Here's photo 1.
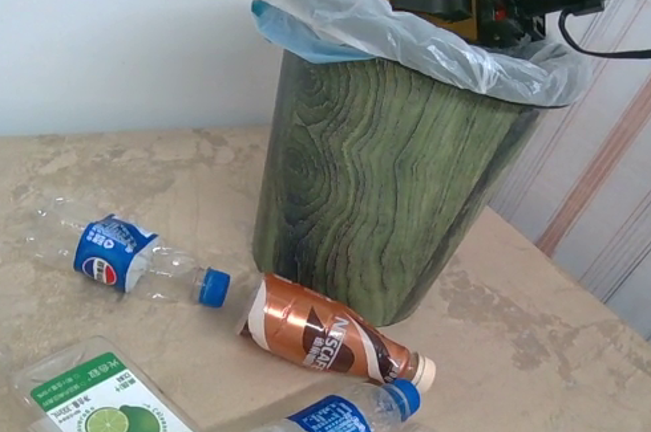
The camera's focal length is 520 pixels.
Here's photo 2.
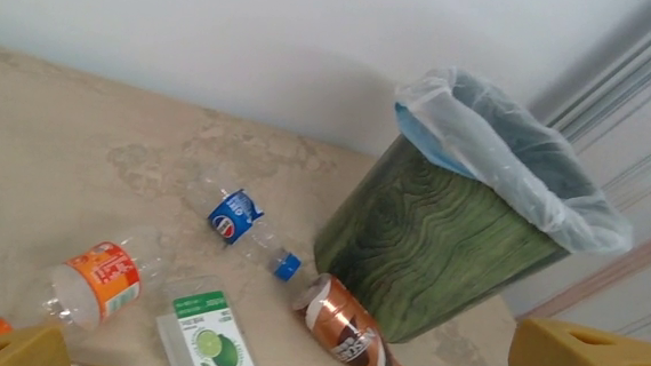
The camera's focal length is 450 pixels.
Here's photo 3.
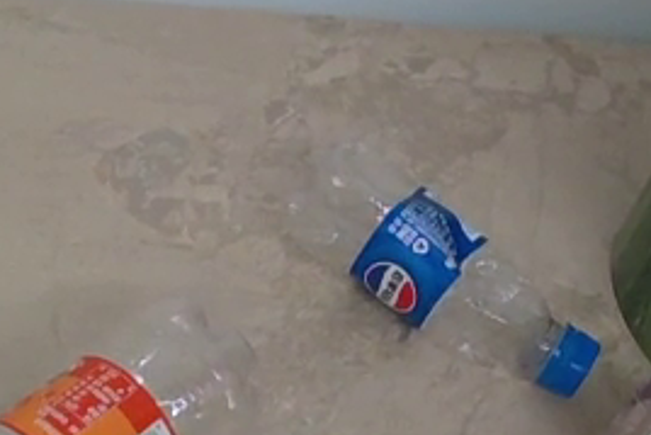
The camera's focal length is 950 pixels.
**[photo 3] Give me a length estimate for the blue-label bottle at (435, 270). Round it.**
6 inches

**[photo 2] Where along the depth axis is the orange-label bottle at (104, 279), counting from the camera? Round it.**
13 inches

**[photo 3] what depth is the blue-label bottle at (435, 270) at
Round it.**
16 inches

